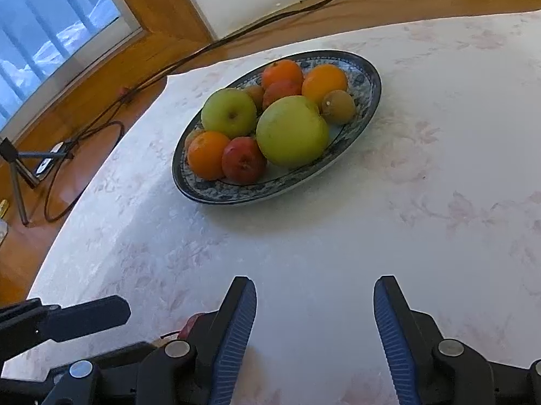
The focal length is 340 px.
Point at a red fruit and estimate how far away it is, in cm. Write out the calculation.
Pixel: (244, 164)
Endpoints: (231, 141), (253, 182)
Span in the image = sqrt((253 - 231)^2 + (182 - 141)^2) = 47 px
True span: about 3.1 cm
Depth = focal length * true span / span in the image = 340 * 3.1 / 47 = 22.4 cm
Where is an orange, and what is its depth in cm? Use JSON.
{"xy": [205, 149], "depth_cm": 22.3}
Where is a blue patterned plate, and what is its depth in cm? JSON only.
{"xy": [365, 88], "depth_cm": 23.7}
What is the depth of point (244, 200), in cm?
19.9
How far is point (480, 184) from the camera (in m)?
0.166
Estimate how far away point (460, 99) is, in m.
0.211
